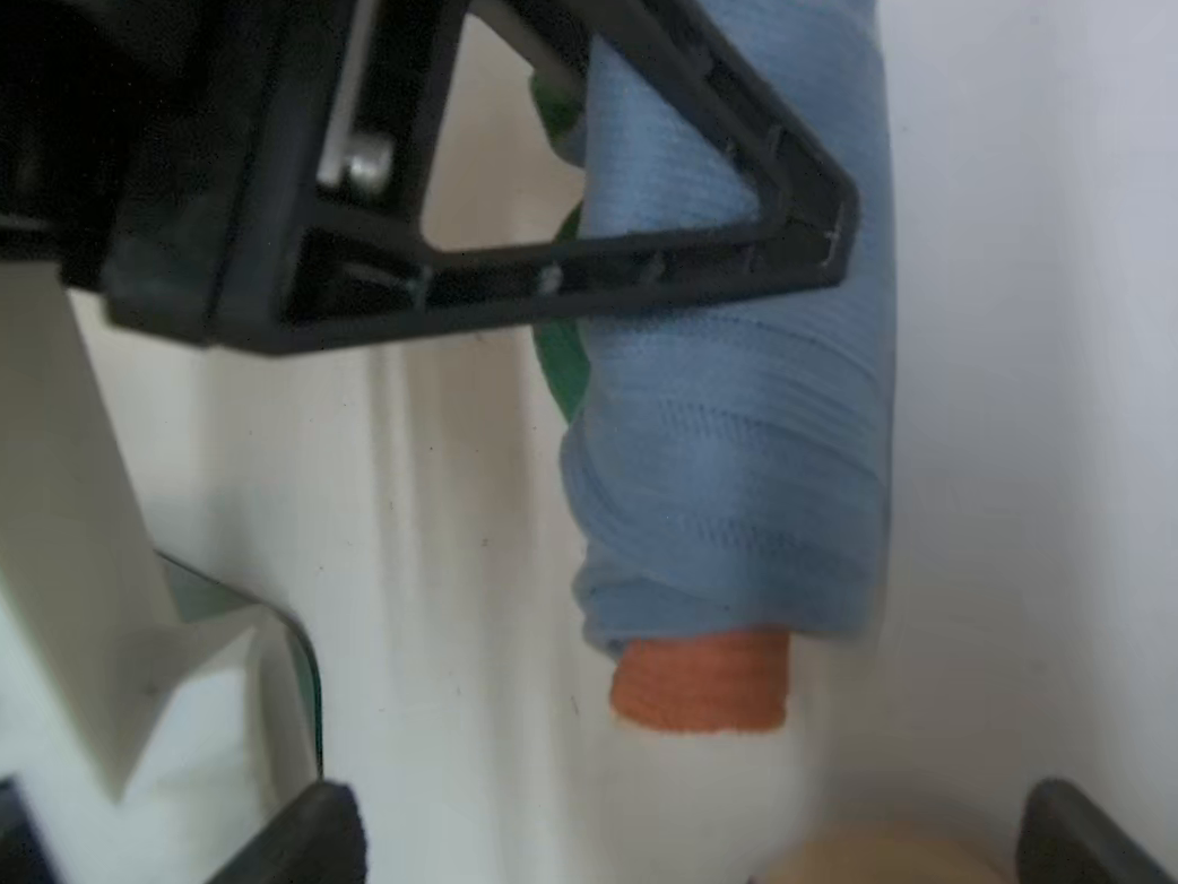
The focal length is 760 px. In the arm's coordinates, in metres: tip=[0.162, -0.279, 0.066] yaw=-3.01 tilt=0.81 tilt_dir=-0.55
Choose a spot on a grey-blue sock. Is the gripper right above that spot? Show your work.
Grey-blue sock: at (738, 374)
Going straight down, the gripper lands at: (885, 689)
Error right in the image ≈ 0.002 m
Error up in the image ≈ 0.053 m
Image right, in the arm's axes = (cos(yaw), sin(yaw)) = (cos(-3.01), sin(-3.01)) = (-0.991, -0.131)
Image up, in the arm's axes = (-sin(yaw), cos(yaw)) = (0.131, -0.991)
Move = error right × image right + error up × image up = 0.002 × (-0.991, -0.131) + 0.053 × (0.131, -0.991) = (0.005, -0.053) m
Goal = tip + move = (0.162, -0.279) + (0.005, -0.053) = (0.167, -0.332) m
Length of the move = √(0.005² + (-0.053)²) = 0.053 m
Lined up (within 0.02 m)? 0.053 ≥ 0.02, so no
